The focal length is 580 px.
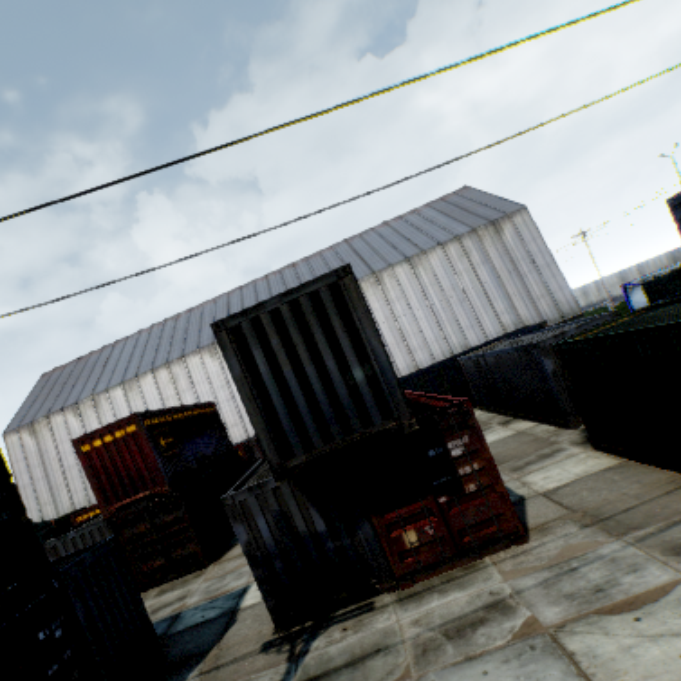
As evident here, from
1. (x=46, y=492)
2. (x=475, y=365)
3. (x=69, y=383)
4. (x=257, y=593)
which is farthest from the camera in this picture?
(x=69, y=383)

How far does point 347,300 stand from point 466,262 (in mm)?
39763

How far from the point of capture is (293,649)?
398 inches

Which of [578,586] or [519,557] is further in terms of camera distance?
[519,557]

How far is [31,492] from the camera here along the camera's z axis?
45790 mm

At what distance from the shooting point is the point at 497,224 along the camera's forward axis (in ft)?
160

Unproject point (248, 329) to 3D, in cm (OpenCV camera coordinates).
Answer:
(-161, -14, 985)

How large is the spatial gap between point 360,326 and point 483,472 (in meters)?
3.96

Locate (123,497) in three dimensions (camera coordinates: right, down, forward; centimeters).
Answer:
(-763, 554, 1917)

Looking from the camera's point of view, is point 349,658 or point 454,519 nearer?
point 349,658

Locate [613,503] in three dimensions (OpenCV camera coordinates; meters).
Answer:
(5.28, 3.24, 11.52)

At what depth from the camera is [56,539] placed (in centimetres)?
1920

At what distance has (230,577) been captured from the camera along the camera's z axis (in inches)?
664

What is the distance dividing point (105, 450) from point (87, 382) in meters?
35.4

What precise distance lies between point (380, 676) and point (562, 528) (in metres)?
4.94

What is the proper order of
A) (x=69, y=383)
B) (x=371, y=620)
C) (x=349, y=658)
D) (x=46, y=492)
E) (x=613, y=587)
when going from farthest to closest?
(x=69, y=383) > (x=46, y=492) > (x=371, y=620) > (x=349, y=658) > (x=613, y=587)

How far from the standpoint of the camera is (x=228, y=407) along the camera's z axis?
46.4m

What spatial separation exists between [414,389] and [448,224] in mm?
23510

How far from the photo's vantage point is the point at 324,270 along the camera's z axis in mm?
54094

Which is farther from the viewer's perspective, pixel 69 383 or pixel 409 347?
pixel 69 383

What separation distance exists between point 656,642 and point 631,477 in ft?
20.6

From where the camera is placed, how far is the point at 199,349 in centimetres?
4805

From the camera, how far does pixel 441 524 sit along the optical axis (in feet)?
36.6
